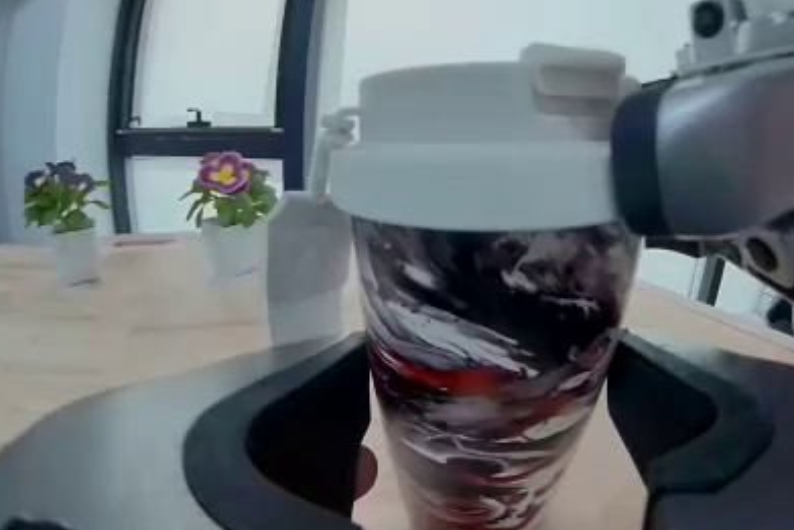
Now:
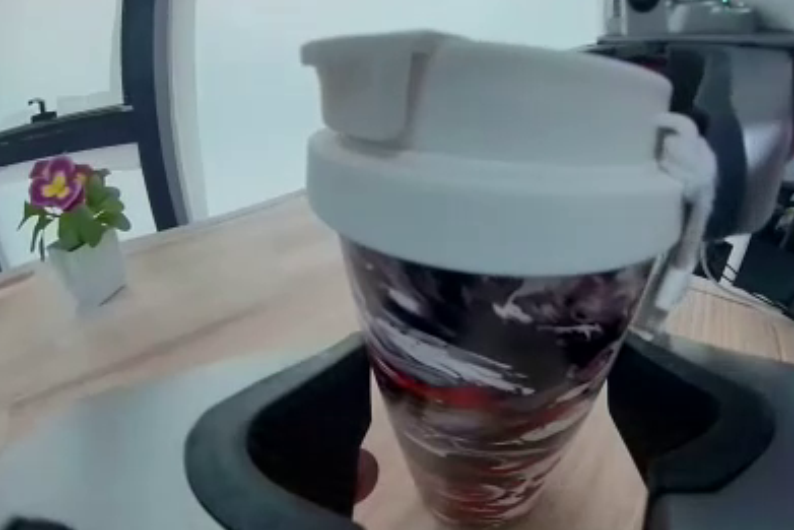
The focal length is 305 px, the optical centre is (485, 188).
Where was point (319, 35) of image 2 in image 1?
hidden
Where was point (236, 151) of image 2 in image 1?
hidden
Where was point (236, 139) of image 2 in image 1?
hidden
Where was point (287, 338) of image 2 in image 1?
hidden
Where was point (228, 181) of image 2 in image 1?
hidden
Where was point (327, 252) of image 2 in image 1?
hidden
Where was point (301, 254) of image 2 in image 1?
hidden
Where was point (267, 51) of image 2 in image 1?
hidden
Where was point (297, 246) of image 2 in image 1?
hidden
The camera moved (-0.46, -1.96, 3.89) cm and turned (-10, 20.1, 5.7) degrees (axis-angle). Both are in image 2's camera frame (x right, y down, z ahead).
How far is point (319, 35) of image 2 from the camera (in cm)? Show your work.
In image 1: hidden, so can't triangulate
Depth by eye ≈ 77.4 cm
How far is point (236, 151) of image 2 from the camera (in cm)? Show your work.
In image 1: hidden, so can't triangulate
Depth by eye ≈ 75.5 cm
